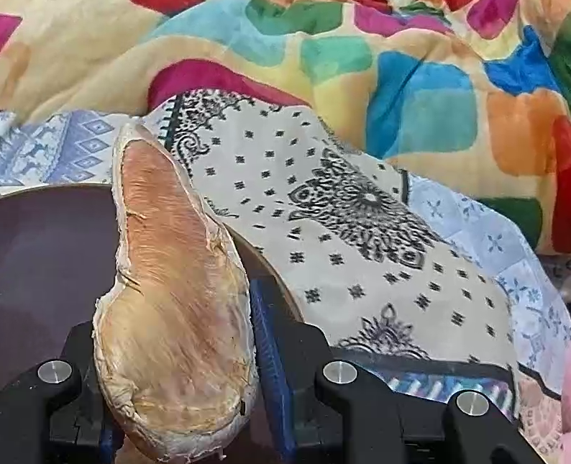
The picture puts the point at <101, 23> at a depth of 41 cm.
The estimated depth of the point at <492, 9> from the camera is 61 cm.
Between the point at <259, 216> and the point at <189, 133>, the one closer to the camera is the point at <259, 216>.
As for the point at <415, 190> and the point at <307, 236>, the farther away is the point at <415, 190>.
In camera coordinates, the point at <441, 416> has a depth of 8 cm.
